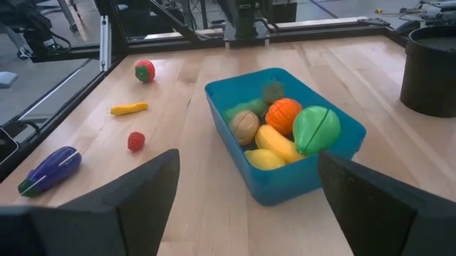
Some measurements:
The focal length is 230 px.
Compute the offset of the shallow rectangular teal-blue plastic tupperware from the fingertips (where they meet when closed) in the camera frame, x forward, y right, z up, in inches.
[4.2, 1.5, -1.4]
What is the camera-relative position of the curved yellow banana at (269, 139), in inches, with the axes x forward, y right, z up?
[11.4, 2.1, -0.6]
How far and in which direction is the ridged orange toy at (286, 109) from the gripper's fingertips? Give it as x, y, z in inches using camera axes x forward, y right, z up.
[7.8, 2.7, 1.7]
